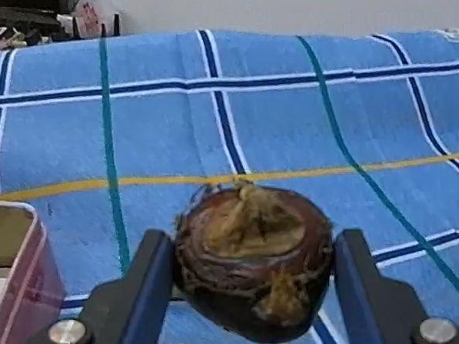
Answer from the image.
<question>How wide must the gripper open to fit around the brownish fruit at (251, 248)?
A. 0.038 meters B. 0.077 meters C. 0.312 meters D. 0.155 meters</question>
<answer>A</answer>
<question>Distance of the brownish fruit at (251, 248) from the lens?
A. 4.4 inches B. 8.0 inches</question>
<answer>A</answer>
